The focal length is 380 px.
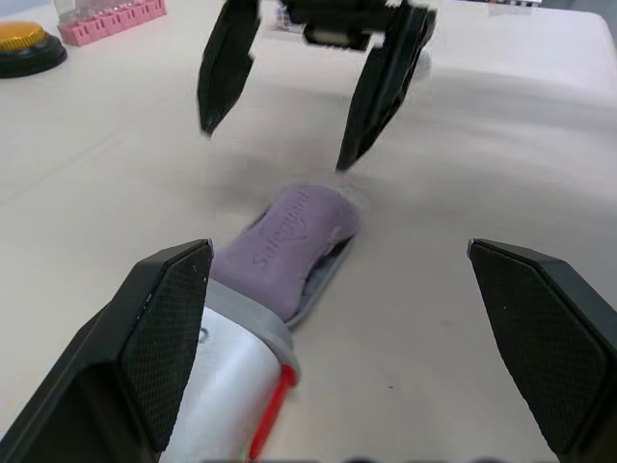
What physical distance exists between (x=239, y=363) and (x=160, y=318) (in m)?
0.070

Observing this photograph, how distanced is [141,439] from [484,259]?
8.6 cm

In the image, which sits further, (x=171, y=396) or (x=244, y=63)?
(x=244, y=63)

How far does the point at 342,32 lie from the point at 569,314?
7.19 inches

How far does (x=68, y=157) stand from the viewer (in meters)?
0.302

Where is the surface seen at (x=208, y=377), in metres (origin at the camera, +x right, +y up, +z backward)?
(-0.034, -0.050, -0.126)

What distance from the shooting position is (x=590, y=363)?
60 millimetres

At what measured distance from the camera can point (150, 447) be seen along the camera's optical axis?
0.220 feet

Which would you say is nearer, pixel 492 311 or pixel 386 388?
pixel 492 311

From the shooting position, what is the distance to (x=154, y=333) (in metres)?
0.066

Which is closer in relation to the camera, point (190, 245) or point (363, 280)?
point (190, 245)

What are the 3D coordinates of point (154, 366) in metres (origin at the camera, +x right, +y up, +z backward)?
(-0.027, -0.024, -0.066)

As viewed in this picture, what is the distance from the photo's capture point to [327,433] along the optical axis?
0.466ft

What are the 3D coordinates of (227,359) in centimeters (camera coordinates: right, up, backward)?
(-2.9, -4.5, -13.1)

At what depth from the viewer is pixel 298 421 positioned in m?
0.146

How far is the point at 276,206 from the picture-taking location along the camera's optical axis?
20.7 cm

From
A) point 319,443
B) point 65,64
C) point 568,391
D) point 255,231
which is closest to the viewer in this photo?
point 568,391

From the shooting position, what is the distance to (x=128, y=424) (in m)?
0.063

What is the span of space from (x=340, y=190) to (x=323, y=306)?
0.299 feet

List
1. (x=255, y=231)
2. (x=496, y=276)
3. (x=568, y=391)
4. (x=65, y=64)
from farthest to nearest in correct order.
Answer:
(x=65, y=64)
(x=255, y=231)
(x=496, y=276)
(x=568, y=391)

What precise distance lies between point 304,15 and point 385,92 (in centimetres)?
7.9

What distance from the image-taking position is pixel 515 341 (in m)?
0.082

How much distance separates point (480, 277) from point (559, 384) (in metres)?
0.035
